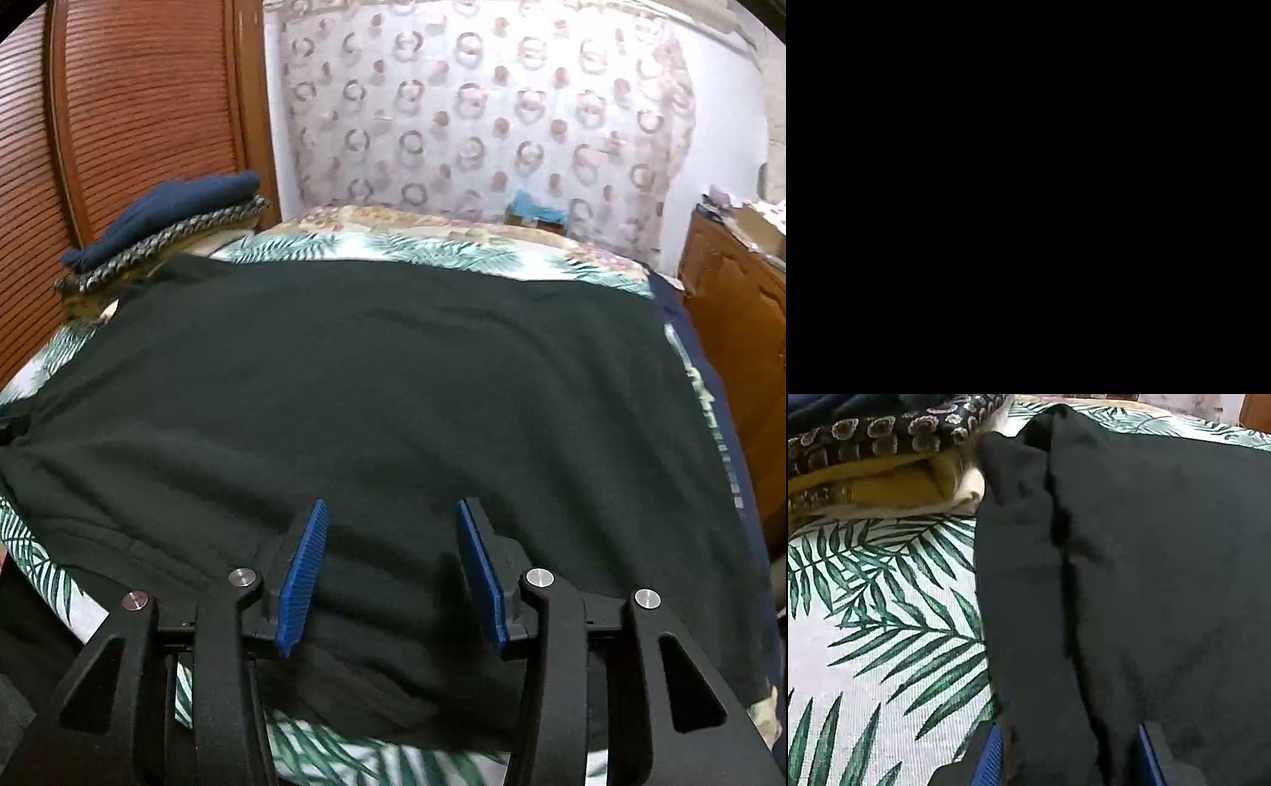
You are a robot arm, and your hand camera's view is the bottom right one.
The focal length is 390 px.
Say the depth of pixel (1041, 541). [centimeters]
about 20 cm
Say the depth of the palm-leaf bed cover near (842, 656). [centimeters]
about 15 cm
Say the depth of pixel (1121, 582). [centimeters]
about 18 cm
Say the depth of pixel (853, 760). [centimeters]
about 12 cm
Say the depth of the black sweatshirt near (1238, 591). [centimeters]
about 18 cm
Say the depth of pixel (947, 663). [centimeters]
about 15 cm
